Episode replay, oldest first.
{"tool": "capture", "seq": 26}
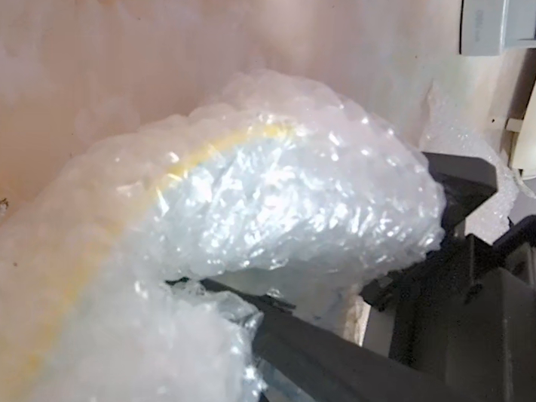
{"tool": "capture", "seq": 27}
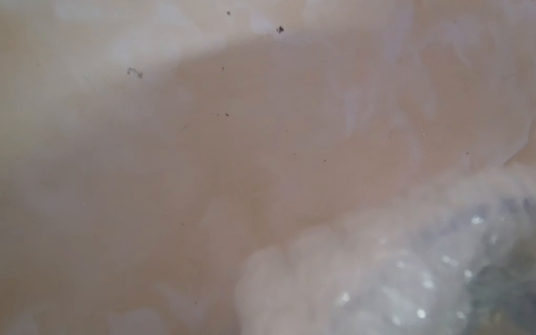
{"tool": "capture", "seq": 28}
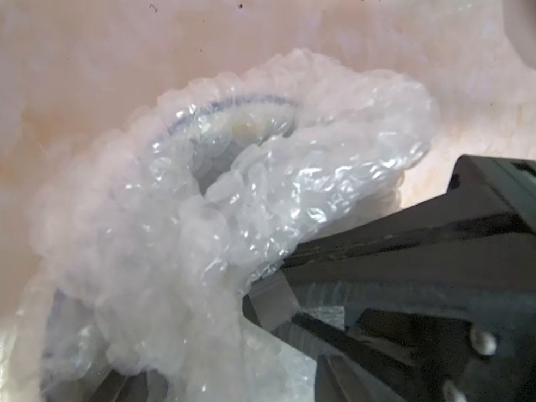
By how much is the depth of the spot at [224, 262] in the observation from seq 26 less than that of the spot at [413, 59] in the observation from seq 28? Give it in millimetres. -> 136
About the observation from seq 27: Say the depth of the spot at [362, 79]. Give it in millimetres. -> 115
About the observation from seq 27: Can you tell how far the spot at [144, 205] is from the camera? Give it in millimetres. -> 90
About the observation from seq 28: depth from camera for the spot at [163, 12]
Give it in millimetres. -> 134
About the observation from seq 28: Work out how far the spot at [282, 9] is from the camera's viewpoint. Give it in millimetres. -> 172
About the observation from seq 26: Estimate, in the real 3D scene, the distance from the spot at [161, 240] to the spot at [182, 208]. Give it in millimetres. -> 7
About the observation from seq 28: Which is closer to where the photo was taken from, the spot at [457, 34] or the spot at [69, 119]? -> spot at [69, 119]
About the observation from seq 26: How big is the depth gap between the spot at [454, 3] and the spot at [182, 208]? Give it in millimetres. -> 263
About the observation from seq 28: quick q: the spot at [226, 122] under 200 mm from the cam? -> yes
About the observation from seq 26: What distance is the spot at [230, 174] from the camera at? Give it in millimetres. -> 105
